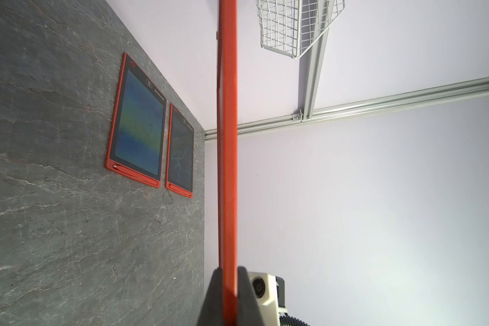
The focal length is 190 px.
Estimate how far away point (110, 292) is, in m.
0.291
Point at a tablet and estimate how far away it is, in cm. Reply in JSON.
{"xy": [134, 149], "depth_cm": 37.2}
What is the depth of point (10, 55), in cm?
20.7
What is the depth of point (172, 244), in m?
0.465
